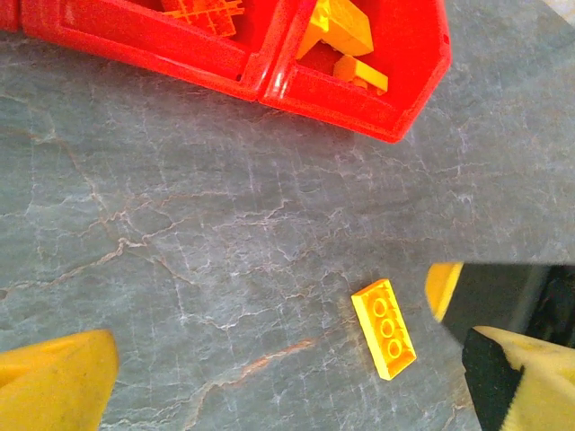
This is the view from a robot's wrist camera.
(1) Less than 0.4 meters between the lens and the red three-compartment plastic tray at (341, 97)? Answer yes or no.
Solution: Yes.
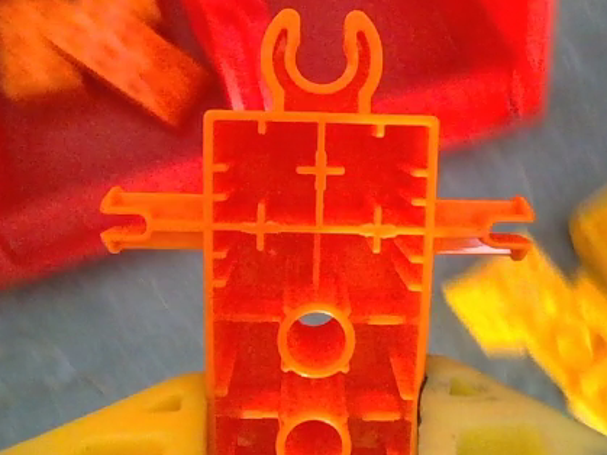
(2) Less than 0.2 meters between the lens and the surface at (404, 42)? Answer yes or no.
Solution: No.
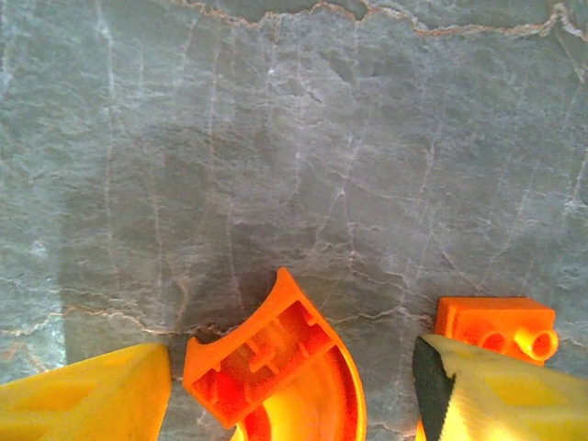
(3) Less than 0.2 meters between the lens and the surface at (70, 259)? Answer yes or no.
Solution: Yes.
